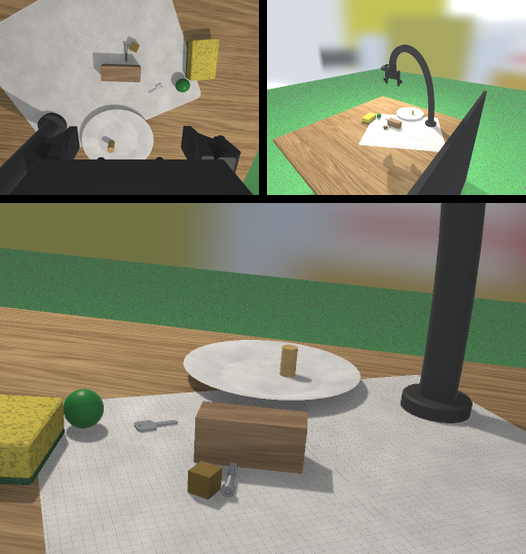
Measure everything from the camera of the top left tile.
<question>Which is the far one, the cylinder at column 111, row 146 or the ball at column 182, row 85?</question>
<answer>The cylinder</answer>
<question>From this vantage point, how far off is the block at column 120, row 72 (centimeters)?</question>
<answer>41.0 cm</answer>
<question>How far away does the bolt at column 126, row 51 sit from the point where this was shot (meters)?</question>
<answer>0.429 m</answer>
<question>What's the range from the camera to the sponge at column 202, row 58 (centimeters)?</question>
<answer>41.0 cm</answer>
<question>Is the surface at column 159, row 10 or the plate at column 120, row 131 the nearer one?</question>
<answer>The surface at column 159, row 10</answer>
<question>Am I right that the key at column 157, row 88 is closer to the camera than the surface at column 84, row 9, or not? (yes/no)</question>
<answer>No</answer>
